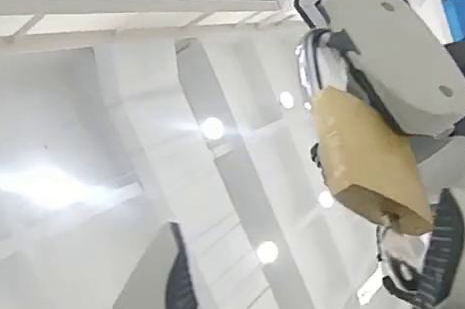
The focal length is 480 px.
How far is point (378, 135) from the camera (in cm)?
14.5
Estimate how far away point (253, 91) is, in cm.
488.9
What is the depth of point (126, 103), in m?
3.596
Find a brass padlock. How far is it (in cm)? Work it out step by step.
Position in the image: (367, 162)
Edges: (345, 92), (388, 226)
Size in pixels = √((388 − 345)² + (226 − 92)²) = 141 px
Physical size ≈ 4.3 cm
Depth = focal length × physical size ÷ size in pixels = 480 × 4.3 ÷ 141 = 14.6 cm
